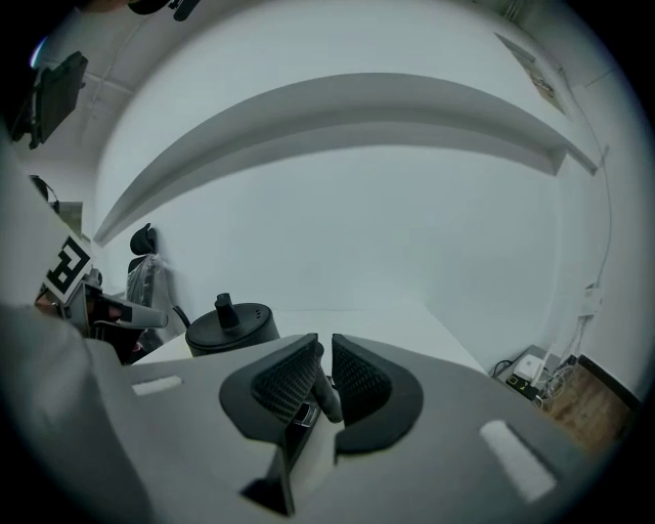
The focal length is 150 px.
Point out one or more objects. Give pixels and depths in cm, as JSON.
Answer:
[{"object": "kettle", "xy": [232, 325], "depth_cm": 13.7}]

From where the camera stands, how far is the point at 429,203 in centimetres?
43.5

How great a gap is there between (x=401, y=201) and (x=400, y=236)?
4.55 inches

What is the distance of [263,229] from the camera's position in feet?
1.757

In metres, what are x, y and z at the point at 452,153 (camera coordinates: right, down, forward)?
(0.444, -0.374, 0.389)

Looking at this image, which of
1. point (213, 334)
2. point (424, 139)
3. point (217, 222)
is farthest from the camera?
point (217, 222)

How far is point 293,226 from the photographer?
20.34 inches

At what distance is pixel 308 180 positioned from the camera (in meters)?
0.485

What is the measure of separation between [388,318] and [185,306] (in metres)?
1.034

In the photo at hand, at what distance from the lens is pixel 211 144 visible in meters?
0.481

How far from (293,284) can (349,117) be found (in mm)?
635

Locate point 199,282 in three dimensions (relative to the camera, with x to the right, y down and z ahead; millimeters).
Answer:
(-632, 119, 633)

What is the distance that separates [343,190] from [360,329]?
0.423m

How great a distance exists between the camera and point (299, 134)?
464 millimetres

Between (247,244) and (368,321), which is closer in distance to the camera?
(368,321)

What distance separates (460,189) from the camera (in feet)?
1.335

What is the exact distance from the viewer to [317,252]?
1.694ft

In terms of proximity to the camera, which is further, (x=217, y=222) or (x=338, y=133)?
(x=217, y=222)
